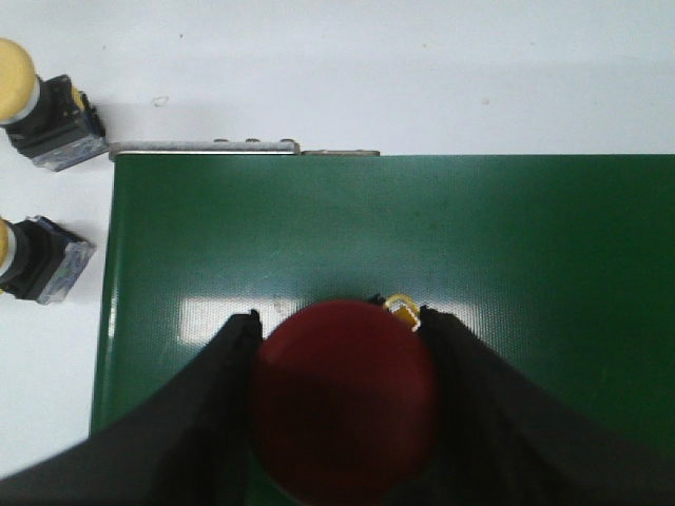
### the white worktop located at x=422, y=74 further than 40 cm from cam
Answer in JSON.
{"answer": false}

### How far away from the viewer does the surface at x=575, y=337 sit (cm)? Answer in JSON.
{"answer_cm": 19.8}

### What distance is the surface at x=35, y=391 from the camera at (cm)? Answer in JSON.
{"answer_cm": 26.3}

